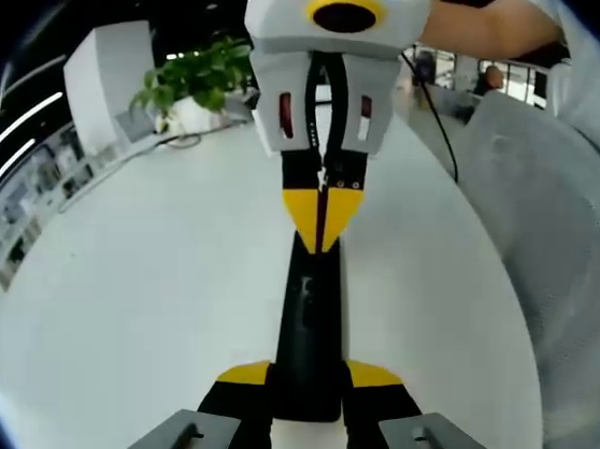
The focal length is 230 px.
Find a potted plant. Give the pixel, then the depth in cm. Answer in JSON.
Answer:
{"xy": [197, 74], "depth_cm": 45.7}

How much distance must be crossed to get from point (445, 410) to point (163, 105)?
2.506 ft

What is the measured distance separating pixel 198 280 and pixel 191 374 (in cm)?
8.3

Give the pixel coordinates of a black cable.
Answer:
(438, 118)

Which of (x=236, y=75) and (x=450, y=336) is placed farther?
(x=236, y=75)

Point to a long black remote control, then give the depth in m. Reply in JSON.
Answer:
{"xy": [308, 305], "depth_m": 0.134}

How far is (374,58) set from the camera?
3.85 inches

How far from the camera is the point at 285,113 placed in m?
0.12

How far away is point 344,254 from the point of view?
0.608ft

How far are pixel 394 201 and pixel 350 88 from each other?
15.7 centimetres

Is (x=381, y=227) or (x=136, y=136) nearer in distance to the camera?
(x=381, y=227)

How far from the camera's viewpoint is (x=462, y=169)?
279 mm

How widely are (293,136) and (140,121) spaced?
84.16 inches

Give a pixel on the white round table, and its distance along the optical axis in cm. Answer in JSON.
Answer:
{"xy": [148, 294], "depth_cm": 17.3}

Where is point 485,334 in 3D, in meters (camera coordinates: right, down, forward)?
(0.132, 0.074, 0.108)

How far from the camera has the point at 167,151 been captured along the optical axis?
552mm

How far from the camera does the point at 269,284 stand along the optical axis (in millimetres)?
170

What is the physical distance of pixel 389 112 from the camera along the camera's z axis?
0.11 m

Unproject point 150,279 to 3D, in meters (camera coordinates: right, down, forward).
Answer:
(-0.150, 0.050, 0.186)

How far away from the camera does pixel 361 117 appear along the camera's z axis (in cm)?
11.8

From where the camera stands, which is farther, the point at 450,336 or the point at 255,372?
the point at 450,336
